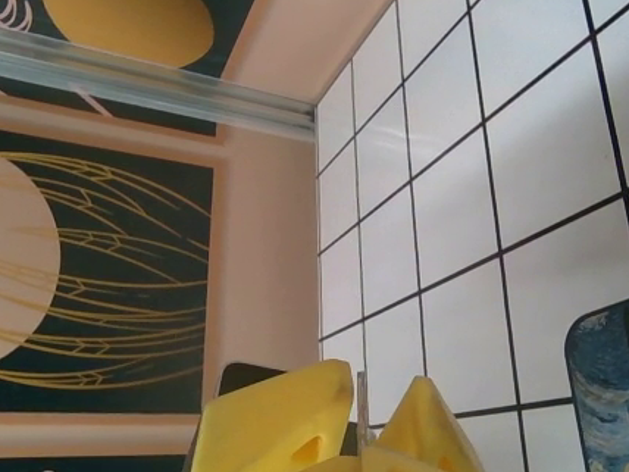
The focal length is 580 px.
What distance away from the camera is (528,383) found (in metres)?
0.338

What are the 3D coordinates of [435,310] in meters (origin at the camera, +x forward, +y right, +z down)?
(0.440, 0.094, 0.058)

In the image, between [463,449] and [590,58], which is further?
[590,58]

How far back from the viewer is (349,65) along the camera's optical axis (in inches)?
26.26

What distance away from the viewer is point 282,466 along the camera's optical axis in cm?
10.5

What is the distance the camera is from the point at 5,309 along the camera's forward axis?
61.3 centimetres

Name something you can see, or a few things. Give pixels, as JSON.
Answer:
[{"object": "key", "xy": [360, 415]}]

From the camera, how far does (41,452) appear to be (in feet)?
1.903

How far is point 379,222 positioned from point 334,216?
10.8cm

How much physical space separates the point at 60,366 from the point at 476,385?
44.2 cm

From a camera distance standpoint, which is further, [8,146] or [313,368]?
[8,146]

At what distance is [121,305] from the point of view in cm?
65.8

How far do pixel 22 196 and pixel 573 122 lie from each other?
574 mm

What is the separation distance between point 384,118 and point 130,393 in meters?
0.394

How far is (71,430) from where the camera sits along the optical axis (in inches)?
23.45

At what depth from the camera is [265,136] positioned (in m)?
0.803

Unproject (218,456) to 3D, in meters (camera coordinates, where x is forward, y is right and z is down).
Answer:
(0.110, -0.018, 0.042)

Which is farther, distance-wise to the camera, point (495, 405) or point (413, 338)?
point (413, 338)
